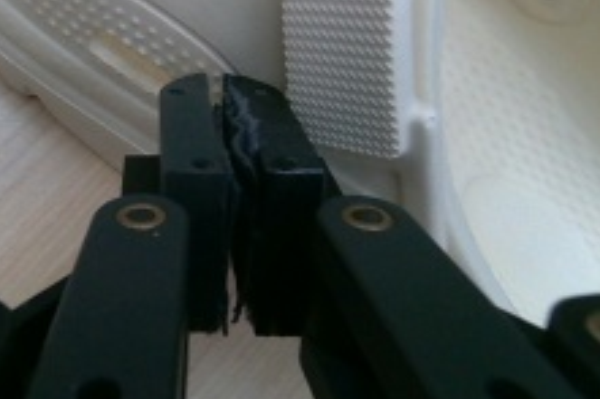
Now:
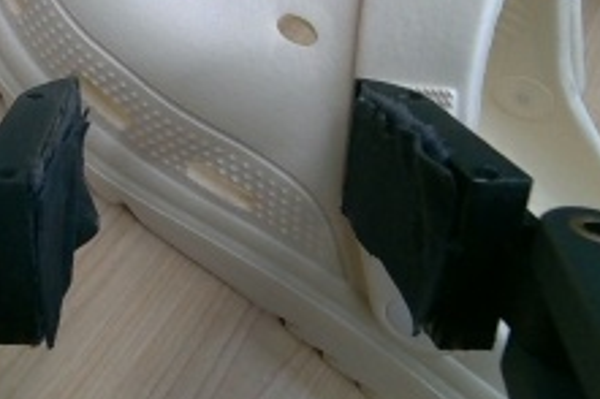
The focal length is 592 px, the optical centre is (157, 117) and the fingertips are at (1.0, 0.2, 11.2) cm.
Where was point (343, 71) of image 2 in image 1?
out of view
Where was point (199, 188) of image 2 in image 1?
[107, 69]
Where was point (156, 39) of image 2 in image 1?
out of view
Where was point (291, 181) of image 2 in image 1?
[206, 49]
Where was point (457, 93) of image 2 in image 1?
out of view
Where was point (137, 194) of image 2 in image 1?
[44, 80]
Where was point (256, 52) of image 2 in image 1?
out of view
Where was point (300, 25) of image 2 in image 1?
out of view
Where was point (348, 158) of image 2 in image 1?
[277, 13]
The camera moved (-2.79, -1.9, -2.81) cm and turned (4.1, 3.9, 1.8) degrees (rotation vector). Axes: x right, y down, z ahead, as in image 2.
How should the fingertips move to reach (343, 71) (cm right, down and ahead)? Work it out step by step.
In image 1: out of view, so can't triangulate
Estimated depth ~ 11.2 cm
Right of the camera = (x - centre x) * depth / focal length = (343 - 157) * 11.2 / 592 = 3.5 cm
Down from the camera = (y - centre y) * depth / focal length = (71 - 117) * 11.2 / 592 = -0.9 cm
Offset = (right, down, depth) - fingertips = (3.5, -0.9, 11.2) - (1.0, 0.2, 11.2) = (2.5, -1.1, 0.0) cm
Is that point where the fingertips would close? maybe
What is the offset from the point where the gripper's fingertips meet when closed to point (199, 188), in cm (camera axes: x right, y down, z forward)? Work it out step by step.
In image 1: (107, 69)
Lens distortion: small
Corrected for the turn = (107, 69) rotated by (-4.1, -3.9, -1.8) degrees = (66, 113)
Shift in x = 66 - 199 = -133 px
Pixels from centre = 66 - 157 = -91 px
Depth = (focal length * move right - pixels from centre * move ahead) / shift = (592 * (-2.79) - (-91) * (-2.81)) / (-133) = (-1651.68 - 255.71) / (-133) = -1907.39 / (-133) = 14.3 cm
Right of the camera = (x - centre x) * depth / focal length = (199 - 157) * 14.3 / 592 = 1.0 cm
Down from the camera = (y - centre y) * depth / focal length = (188 - 117) * 14.3 / 592 = 1.7 cm
Offset = (right, down, depth) - fingertips = (1.0, 1.7, 14.3) - (1.0, 0.2, 11.2) = (0.0, 1.5, 3.1) cm
Is that point where the fingertips would close? no
